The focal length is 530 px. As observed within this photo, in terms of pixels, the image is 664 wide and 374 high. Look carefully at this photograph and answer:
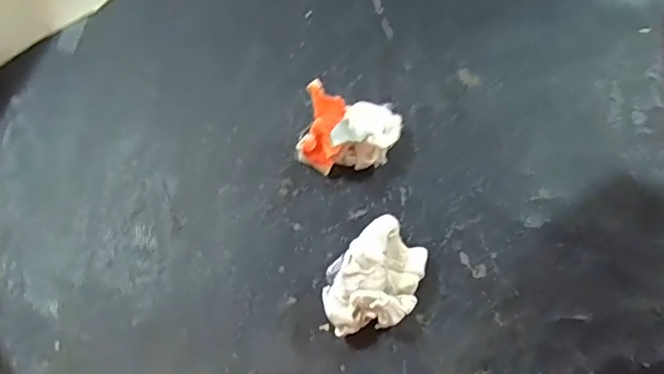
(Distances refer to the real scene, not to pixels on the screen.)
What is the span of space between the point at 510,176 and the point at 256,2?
219 mm

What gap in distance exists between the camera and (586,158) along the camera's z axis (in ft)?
1.180

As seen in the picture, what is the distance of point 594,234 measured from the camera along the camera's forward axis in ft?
1.121

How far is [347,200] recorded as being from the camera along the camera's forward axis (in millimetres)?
346

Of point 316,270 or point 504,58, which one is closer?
point 316,270

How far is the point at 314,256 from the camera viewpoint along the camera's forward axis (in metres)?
0.335

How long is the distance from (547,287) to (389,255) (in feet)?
0.343

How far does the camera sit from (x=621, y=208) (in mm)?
350

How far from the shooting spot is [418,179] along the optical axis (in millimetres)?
350

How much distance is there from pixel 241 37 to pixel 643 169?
290 mm

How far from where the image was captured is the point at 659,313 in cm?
32.6

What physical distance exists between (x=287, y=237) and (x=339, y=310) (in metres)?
0.063

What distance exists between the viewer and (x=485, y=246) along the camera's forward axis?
0.339m

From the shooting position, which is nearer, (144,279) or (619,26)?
(144,279)

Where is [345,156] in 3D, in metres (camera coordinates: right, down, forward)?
(0.008, -0.019, 0.336)

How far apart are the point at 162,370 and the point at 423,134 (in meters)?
0.219

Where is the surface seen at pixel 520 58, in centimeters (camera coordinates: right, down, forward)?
(13.1, -9.0, 37.2)

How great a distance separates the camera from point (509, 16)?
38.1 centimetres

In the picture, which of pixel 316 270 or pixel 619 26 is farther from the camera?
pixel 619 26

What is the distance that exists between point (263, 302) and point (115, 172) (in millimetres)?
131

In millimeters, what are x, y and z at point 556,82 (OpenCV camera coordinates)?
(155, -72, 368)
